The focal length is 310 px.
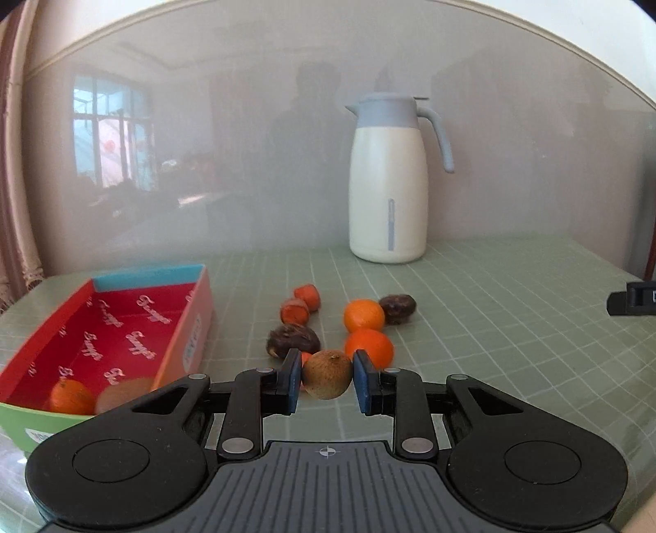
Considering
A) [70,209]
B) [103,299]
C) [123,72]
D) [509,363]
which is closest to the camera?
[509,363]

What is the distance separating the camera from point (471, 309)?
13.12 inches

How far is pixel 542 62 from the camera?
17.51 inches

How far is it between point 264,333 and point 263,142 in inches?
14.22

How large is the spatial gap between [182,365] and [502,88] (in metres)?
0.731

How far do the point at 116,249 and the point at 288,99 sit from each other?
0.461 metres

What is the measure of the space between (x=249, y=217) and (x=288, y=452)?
0.533 metres

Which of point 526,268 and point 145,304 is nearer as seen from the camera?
point 145,304

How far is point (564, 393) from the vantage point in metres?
0.190

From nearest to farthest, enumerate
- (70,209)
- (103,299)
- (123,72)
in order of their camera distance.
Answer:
(103,299) < (123,72) < (70,209)

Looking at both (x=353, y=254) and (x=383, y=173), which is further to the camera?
(x=353, y=254)

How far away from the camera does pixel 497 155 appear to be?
1.757 ft

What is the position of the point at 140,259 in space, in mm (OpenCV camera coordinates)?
(-390, -51, 552)

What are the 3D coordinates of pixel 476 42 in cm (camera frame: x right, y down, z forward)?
(31.1, -50.5, 43.5)

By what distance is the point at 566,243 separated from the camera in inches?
22.01

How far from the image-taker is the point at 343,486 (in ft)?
0.160

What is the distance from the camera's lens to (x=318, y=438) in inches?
7.42

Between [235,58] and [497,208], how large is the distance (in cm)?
61.1

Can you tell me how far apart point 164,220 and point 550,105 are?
0.903 m

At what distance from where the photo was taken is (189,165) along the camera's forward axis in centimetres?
49.9

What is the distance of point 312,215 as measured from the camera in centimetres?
55.8

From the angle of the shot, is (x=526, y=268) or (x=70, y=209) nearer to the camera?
(x=526, y=268)

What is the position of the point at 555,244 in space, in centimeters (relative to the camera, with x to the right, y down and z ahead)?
(52.3, -9.1, 55.9)
